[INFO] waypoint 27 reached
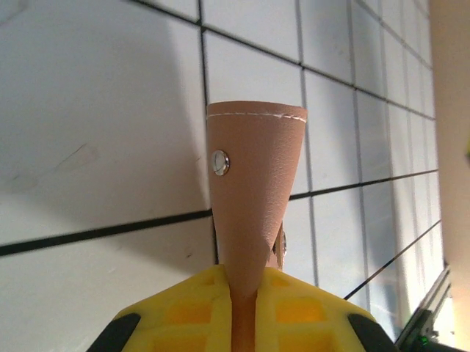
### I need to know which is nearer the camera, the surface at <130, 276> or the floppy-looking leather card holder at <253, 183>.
Looking at the surface at <130, 276> and the floppy-looking leather card holder at <253, 183>, the camera sits closer to the floppy-looking leather card holder at <253, 183>.

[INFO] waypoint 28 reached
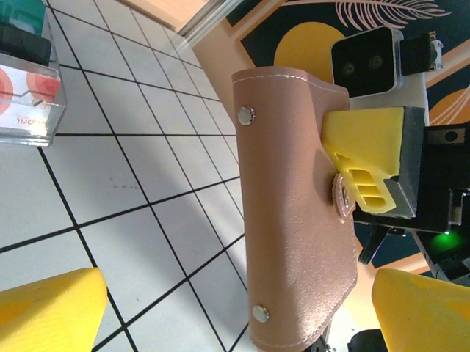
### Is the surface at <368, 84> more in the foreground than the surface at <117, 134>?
Yes

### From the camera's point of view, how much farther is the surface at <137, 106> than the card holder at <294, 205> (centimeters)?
The depth of the surface at <137, 106> exceeds that of the card holder at <294, 205> by 32.7 cm.

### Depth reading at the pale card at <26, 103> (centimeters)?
The z-distance from the camera to the pale card at <26, 103> is 24.9 cm.

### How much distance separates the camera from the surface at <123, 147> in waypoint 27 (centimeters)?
The surface at <123, 147> in waypoint 27 is at a depth of 12.2 cm.

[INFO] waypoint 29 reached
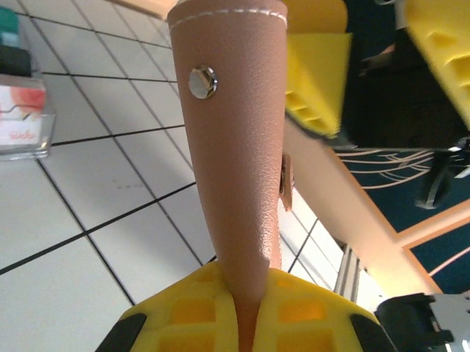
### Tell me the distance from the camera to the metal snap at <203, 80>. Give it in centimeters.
From where the picture was taken, the metal snap at <203, 80> is about 6.0 cm away.

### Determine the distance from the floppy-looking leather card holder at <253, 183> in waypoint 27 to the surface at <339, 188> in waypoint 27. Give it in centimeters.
The vector from the floppy-looking leather card holder at <253, 183> in waypoint 27 to the surface at <339, 188> in waypoint 27 has a length of 21.1 cm.

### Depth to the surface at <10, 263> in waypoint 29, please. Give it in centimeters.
Relative to the camera, the surface at <10, 263> in waypoint 29 sits at a depth of 21.7 cm.

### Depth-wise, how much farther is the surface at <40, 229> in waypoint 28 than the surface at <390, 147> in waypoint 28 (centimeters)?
The depth of the surface at <40, 229> in waypoint 28 minus the depth of the surface at <390, 147> in waypoint 28 comes out to 11.4 cm.

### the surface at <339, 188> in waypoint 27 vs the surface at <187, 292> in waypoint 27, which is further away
Looking at the surface at <339, 188> in waypoint 27 and the surface at <187, 292> in waypoint 27, the one further back is the surface at <339, 188> in waypoint 27.

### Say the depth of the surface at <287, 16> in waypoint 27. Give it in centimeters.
The camera sees the surface at <287, 16> in waypoint 27 at a depth of 21.3 cm.

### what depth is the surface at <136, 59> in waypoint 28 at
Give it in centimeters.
The camera sees the surface at <136, 59> in waypoint 28 at a depth of 50.1 cm.

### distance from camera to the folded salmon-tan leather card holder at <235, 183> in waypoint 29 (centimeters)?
The distance between the lens and the folded salmon-tan leather card holder at <235, 183> in waypoint 29 is 6.4 cm.

